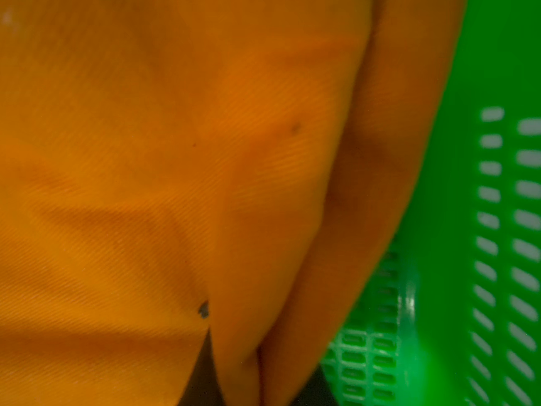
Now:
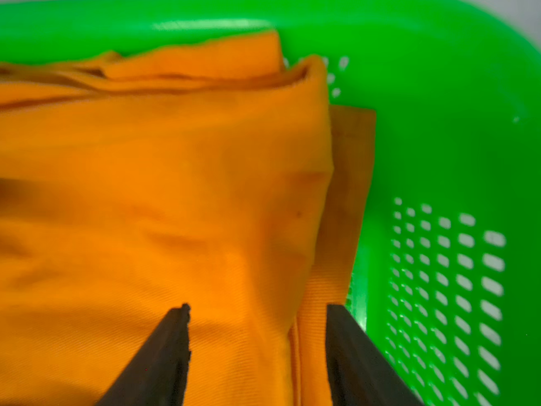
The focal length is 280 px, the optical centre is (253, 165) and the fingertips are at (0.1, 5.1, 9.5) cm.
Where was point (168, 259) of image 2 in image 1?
[85, 247]
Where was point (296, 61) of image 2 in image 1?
out of view
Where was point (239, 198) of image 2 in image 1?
[184, 118]
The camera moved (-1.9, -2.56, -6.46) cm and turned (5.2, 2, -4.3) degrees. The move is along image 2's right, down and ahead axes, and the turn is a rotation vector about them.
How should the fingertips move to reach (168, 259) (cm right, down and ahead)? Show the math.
Match in image 1: (85, 247)
Lens distortion: small
With the camera's turn undone = (85, 247) rotated by (-5.2, -2, 4.3) degrees = (59, 264)
Shift in x = 59 - 168 = -109 px
Pixels from centre = 59 - 253 = -194 px
Depth = (focal length · move right - pixels from centre · move ahead) / shift = (280 · (-1.9) - (-194) · (-6.46)) / (-109) = (-532 - 1253.24) / (-109) = -1785.24 / (-109) = 16.4 cm
Right of the camera ≈ -4.9 cm
Down from the camera ≈ 5.1 cm
Offset = (right, down, depth) - fingertips = (-4.9, 5.1, 16.4) - (0.1, 5.1, 9.5) = (-5.0, 0.0, 6.9) cm
Would the fingertips close on that exact spot? no
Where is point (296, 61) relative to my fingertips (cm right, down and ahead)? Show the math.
Match in image 1: out of view, so can't triangulate
Depth by eye ≈ 12.3 cm
Right of the camera ≈ 1.9 cm
Down from the camera ≈ -4.3 cm
Offset = (right, down, depth) - fingertips = (1.9, -4.3, 12.3) - (0.1, 5.1, 9.5) = (1.8, -9.4, 2.8) cm
Would the fingertips close on that exact spot? no
